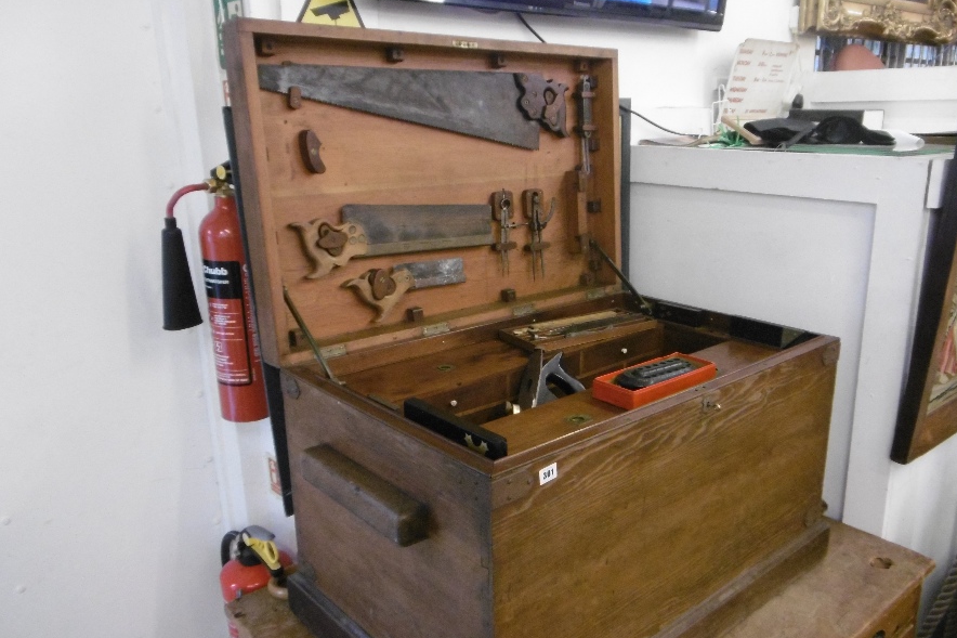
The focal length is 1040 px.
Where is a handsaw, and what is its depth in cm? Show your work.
Location: (417, 98)
Opposite edges: (259, 72), (538, 126)
Size in pixels = sqrt((538 - 259)**2 + (126 - 72)**2) = 284 px
Real size ~ 63.2 cm
Distance from the camera = focal length * real size / size in pixels = 1040 * 63.2 / 284 = 231.4 cm
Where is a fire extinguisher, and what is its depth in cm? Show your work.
Location: (220, 296)
Opposite edges: (194, 185), (244, 419)
Size in pixels = sqrt((244 - 194)**2 + (419 - 185)**2) = 239 px
Real size ~ 53.7 cm
Distance from the camera = focal length * real size / size in pixels = 1040 * 53.7 / 239 = 233.7 cm
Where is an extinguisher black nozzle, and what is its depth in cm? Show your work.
Location: (177, 282)
Opposite edges: (169, 218), (182, 329)
Size in pixels = sqrt((182 - 169)**2 + (329 - 218)**2) = 112 px
Real size ~ 25.2 cm
Distance from the camera = focal length * real size / size in pixels = 1040 * 25.2 / 112 = 234.0 cm
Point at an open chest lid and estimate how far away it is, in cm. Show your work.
Location: (417, 181)
Opposite edges: (238, 184), (618, 178)
Size in pixels = sqrt((618 - 238)**2 + (184 - 178)**2) = 380 px
Real size ~ 85.1 cm
Distance from the camera = focal length * real size / size in pixels = 1040 * 85.1 / 380 = 232.9 cm
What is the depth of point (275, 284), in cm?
212.0
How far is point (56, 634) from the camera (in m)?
2.536
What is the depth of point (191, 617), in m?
2.771
